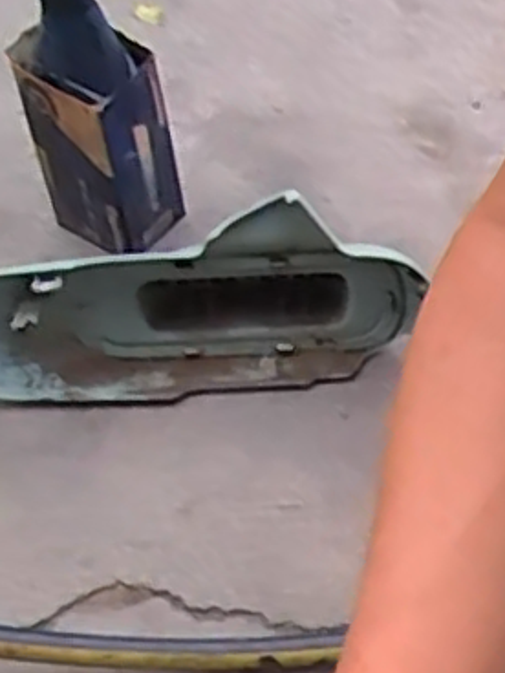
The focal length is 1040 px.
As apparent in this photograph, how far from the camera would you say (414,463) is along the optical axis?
14.14 inches

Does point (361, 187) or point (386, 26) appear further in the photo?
point (386, 26)

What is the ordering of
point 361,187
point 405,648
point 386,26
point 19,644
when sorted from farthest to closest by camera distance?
point 386,26 > point 361,187 > point 19,644 > point 405,648

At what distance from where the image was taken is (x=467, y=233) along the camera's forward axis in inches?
14.89

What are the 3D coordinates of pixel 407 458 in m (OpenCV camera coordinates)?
(0.055, 0.043, 0.365)

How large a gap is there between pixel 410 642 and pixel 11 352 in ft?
1.249

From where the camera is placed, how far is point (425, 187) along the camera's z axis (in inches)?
28.91

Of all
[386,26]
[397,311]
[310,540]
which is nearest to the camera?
[310,540]

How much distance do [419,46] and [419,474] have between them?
1.854 ft

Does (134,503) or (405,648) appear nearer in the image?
(405,648)

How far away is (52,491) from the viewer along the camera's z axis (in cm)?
58.6

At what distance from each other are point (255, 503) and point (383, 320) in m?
0.139

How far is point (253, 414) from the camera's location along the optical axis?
612 millimetres

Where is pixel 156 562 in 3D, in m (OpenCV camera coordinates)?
(-0.052, 0.122, 0.553)

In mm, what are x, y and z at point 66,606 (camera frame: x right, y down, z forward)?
(-98, 142, 539)

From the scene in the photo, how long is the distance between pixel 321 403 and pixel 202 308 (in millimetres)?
100

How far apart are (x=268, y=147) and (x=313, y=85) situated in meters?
0.088

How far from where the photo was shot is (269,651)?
0.495 m

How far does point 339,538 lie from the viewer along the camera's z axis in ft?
1.810

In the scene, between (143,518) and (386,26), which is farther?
(386,26)

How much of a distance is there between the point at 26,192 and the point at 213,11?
0.831 ft

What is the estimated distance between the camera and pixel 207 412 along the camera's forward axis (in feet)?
2.016

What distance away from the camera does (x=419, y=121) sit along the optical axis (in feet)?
2.573
